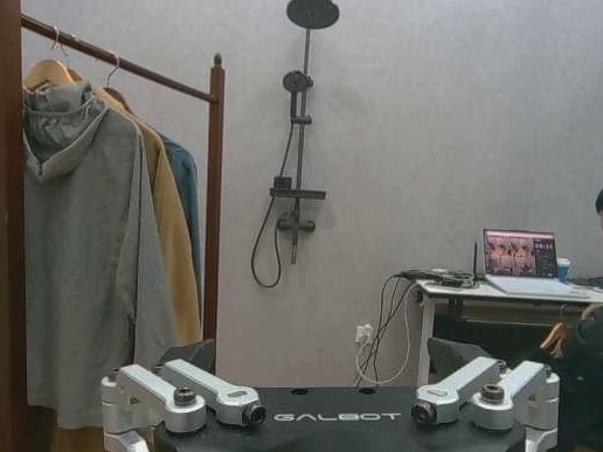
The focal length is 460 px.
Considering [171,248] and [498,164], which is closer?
[171,248]

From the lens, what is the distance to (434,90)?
2290 mm

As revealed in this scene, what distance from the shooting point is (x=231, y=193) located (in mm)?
2332

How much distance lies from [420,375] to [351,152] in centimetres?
113.3

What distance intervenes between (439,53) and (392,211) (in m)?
0.810

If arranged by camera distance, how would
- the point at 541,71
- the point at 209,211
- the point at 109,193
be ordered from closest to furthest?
the point at 109,193 < the point at 209,211 < the point at 541,71

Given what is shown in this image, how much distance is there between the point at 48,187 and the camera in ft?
2.929

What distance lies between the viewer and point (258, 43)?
7.490ft

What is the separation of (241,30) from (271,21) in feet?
0.510

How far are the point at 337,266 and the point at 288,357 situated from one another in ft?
1.787

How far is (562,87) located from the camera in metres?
2.282

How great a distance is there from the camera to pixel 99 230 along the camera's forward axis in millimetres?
900

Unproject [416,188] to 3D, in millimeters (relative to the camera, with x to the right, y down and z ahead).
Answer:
(578, -187, 2323)

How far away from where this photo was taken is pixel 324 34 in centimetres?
227.8

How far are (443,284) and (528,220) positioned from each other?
2.312ft

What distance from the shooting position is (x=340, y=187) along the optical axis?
232.6 cm

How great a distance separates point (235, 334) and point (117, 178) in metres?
1.625

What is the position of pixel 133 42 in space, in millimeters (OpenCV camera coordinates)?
(-830, -908, 2292)

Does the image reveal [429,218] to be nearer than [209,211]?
No

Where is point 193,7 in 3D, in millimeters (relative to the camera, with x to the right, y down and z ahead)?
(-530, -1070, 2276)

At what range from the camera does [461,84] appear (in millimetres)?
2287

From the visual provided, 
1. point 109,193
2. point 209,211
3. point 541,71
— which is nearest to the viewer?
point 109,193

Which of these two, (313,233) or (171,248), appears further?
(313,233)
